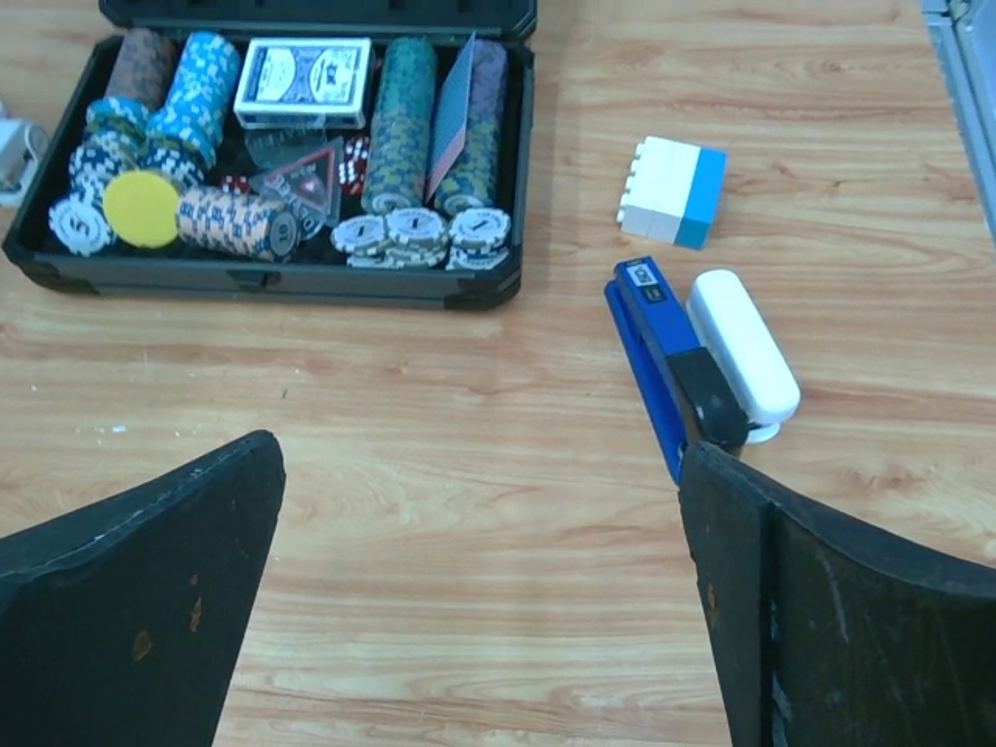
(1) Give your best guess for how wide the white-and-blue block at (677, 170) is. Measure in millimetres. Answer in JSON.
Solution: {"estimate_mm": 62}
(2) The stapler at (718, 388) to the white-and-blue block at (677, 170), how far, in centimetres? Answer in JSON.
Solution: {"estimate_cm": 17.8}
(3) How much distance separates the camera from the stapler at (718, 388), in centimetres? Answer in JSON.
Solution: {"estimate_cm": 36.0}
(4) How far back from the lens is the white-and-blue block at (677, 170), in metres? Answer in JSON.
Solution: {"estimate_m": 0.459}
